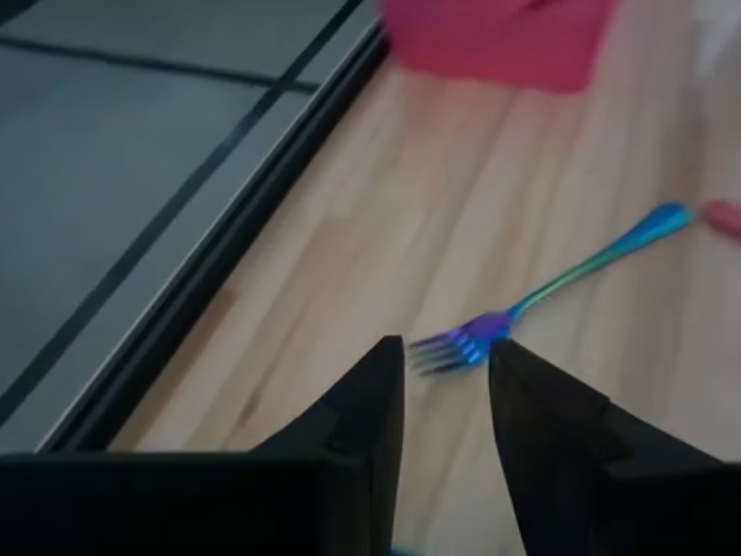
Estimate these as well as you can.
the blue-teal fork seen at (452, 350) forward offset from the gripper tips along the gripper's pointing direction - 16 cm
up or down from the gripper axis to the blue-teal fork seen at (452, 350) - down
